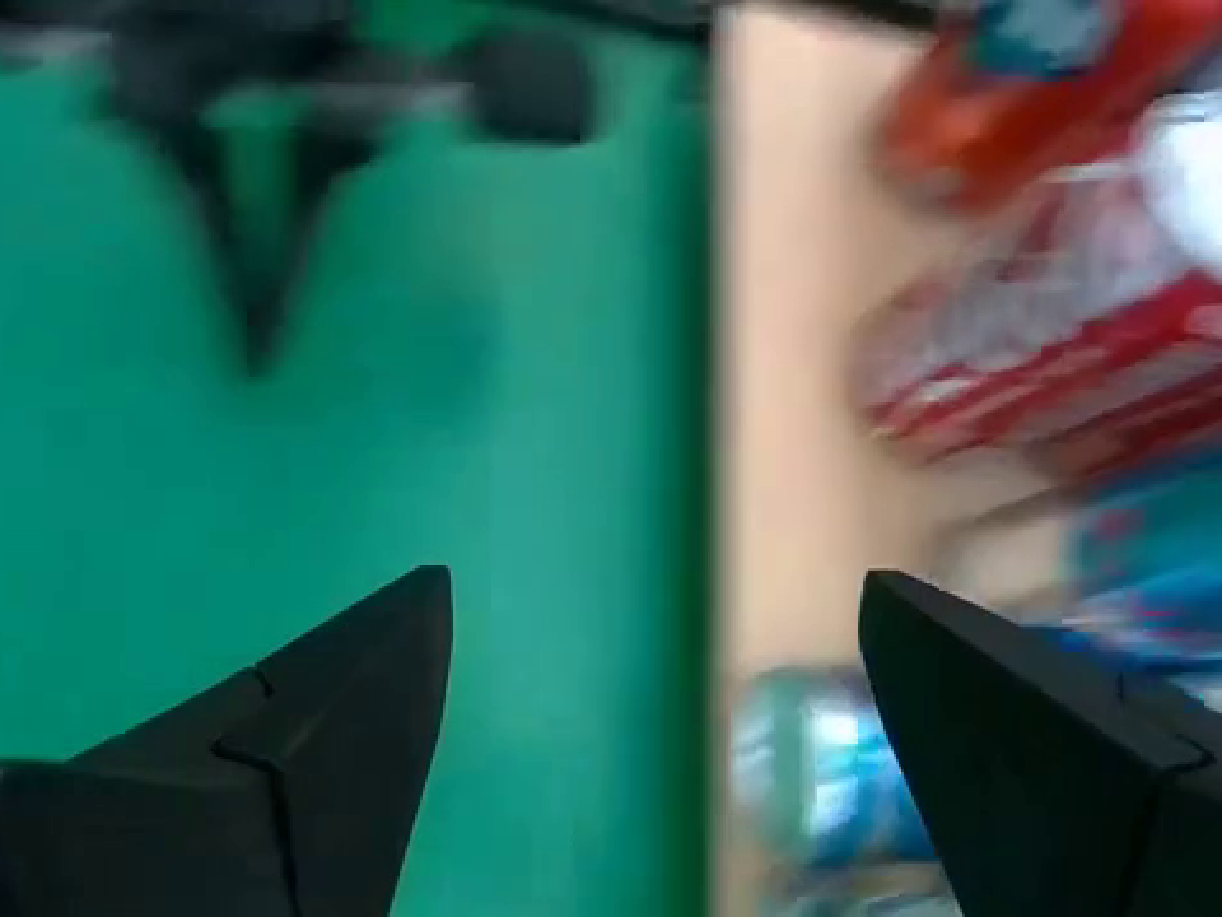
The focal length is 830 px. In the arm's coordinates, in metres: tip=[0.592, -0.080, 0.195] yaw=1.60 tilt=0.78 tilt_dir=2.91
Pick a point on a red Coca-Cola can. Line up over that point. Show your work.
Red Coca-Cola can: pixel (1159, 301)
Spot straight below the gripper: (474, 724)
Gap right in the image ≈ 0.139 m
Gap up in the image ≈ 0.086 m
Image right, in the arm's axes = (cos(yaw), sin(yaw)) = (cos(1.60), sin(1.60)) = (-0.029, 1.000)
Image up, in the arm's axes = (-sin(yaw), cos(yaw)) = (-1.000, -0.029)
Move = gap right × image right + gap up × image up = 0.139 × (-0.029, 1.000) + 0.086 × (-1.000, -0.029) = (-0.090, 0.137) m
New position = tip + move = (0.592, -0.080) + (-0.090, 0.137) = (0.502, 0.057) m
Distance to move = √((-0.090)² + 0.137²) = 0.164 m
Lined up before the move (within 0.02 m)? 0.164 ≥ 0.02, so no
